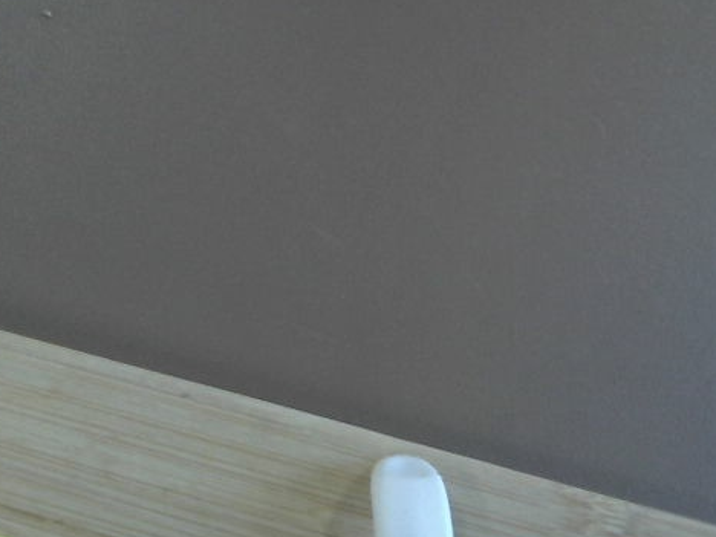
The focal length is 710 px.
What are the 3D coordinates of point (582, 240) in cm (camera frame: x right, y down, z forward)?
(6.6, -0.8, 20.9)

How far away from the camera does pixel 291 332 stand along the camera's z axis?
0.20 metres

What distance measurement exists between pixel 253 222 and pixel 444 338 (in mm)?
64

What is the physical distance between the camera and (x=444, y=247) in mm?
206

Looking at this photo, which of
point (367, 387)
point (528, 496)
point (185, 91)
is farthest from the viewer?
point (185, 91)

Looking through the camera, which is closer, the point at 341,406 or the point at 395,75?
the point at 341,406

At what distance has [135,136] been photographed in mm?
213

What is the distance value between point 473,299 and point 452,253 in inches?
0.58

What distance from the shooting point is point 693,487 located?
7.40 inches

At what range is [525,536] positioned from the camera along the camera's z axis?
0.17 metres

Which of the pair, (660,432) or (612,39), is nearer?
(660,432)

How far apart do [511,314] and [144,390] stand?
10.1 cm

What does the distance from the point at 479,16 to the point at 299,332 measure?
0.396ft

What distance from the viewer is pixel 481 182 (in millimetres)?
214

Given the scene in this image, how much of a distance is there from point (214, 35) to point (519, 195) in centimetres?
10.8

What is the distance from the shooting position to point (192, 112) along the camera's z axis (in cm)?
21.7

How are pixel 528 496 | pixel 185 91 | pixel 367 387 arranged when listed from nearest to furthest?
pixel 528 496 → pixel 367 387 → pixel 185 91

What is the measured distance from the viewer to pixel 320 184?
0.21 metres

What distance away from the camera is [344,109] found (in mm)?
219

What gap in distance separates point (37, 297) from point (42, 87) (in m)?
0.07

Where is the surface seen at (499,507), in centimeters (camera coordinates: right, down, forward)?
(3.4, 5.8, 17.1)

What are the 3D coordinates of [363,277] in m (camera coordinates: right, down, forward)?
(0.002, 0.003, 0.202)

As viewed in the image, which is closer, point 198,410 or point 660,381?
point 198,410
